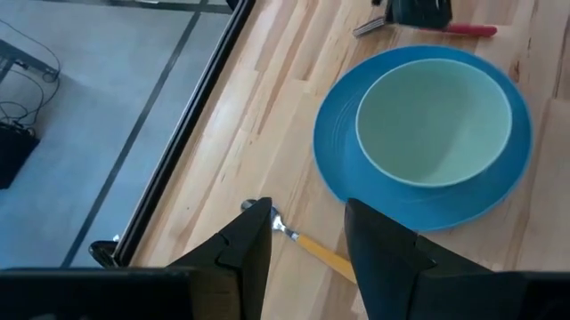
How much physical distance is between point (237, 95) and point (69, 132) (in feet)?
7.976

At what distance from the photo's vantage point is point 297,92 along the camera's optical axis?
48.0 cm

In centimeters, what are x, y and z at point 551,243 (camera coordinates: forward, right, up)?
(29.8, 27.6, -8.5)

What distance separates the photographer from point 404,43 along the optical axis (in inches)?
17.21

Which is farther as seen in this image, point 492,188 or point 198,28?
point 198,28

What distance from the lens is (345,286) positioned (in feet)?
1.170

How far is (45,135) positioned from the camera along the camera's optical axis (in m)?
2.395

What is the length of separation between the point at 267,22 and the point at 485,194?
1.541ft

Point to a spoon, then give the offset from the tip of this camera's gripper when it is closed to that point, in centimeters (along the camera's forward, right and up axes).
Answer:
[303,244], offset (27.9, 1.1, -9.3)

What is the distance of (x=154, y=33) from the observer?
2.290m

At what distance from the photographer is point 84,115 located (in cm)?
229.4

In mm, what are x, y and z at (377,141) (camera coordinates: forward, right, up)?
(337, 105, 24)

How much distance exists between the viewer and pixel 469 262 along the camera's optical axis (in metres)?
0.061

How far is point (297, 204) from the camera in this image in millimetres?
415

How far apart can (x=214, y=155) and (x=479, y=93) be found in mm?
391

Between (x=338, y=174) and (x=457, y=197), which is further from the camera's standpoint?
(x=338, y=174)

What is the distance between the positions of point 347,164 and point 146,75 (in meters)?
2.195

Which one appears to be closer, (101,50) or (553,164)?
(553,164)
